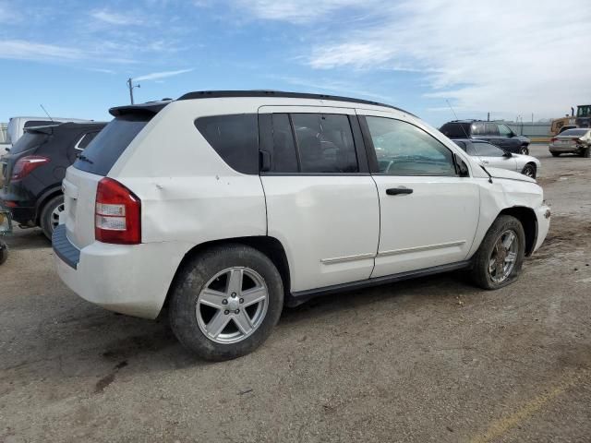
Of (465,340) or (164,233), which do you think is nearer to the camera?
(164,233)

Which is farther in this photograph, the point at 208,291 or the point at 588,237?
the point at 588,237

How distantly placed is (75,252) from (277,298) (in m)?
1.42

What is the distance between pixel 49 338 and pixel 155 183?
1.77 meters

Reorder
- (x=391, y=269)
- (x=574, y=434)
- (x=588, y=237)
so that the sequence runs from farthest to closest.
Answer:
(x=588, y=237), (x=391, y=269), (x=574, y=434)

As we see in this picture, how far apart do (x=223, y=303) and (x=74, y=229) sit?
1.19 m

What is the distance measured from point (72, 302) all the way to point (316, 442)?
10.00 ft

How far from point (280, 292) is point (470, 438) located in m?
1.51

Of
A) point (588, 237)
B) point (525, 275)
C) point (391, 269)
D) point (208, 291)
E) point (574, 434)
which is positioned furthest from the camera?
point (588, 237)

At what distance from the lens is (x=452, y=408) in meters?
2.71

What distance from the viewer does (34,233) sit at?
25.8 feet

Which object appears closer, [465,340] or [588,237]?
[465,340]

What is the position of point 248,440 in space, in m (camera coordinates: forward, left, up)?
(2.47, 0.24, -1.15)

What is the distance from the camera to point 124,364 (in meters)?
3.29

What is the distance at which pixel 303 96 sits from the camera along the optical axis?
3.63m

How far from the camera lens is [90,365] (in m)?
3.28

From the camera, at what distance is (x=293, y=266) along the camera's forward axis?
134 inches

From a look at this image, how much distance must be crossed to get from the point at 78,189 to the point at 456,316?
317cm

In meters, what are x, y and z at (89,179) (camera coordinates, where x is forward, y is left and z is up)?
(3.13, 1.37, 0.28)

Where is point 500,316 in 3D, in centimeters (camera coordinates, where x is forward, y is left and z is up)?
(404, -176, -81)

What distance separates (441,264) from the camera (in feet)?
14.0

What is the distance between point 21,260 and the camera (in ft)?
20.0

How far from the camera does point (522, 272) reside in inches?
205
